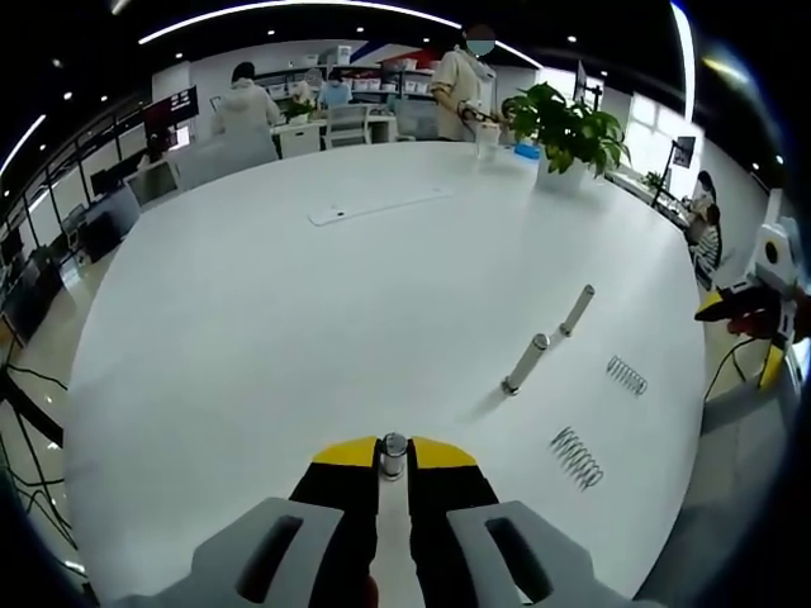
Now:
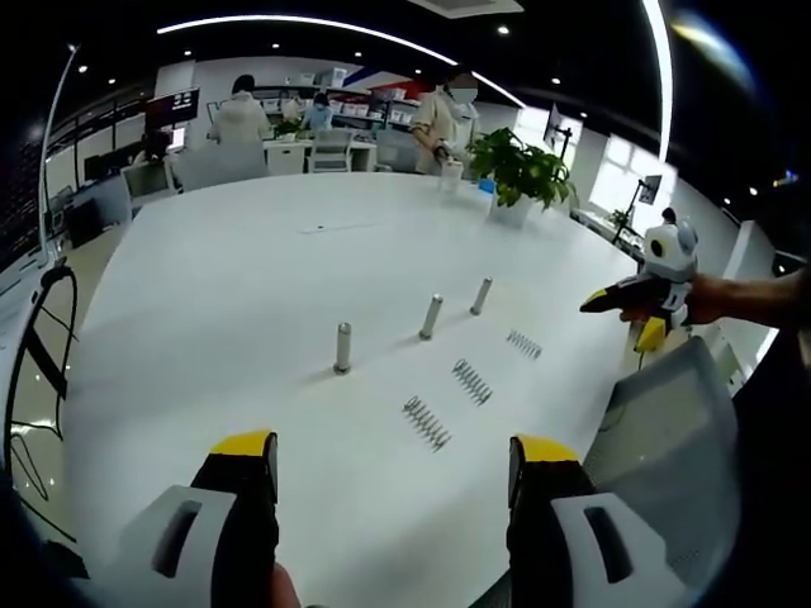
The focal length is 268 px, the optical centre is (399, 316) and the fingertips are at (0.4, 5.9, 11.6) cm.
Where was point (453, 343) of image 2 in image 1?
[547, 393]
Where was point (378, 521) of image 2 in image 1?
out of view
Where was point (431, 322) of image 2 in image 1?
[525, 370]
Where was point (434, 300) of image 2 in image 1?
[533, 346]
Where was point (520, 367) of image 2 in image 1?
[627, 418]
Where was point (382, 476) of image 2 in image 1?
out of view
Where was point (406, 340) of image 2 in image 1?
[487, 398]
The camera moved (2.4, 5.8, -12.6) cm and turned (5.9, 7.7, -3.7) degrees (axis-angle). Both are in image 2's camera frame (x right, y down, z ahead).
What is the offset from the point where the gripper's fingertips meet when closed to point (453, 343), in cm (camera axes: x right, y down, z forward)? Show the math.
Same point in image 1: (547, 393)
Lens distortion: too large to triangulate
Depth by eye: about 32.3 cm
Right of the camera: about 6.6 cm
Down from the camera: about 3.4 cm
Offset = (right, down, depth) - fingertips = (6.6, 3.4, 32.3) - (0.4, 5.9, 11.6) = (6.2, -2.5, 20.7) cm
Between the fingers? no
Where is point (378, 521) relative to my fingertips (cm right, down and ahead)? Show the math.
Same point in image 1: out of view, so can't triangulate
Depth by eye: about 15.5 cm
Right of the camera: about -1.6 cm
Down from the camera: about 15.1 cm
Offset = (right, down, depth) - fingertips = (-1.6, 15.1, 15.5) - (0.4, 5.9, 11.6) = (-2.0, 9.2, 3.9) cm
Between the fingers? no
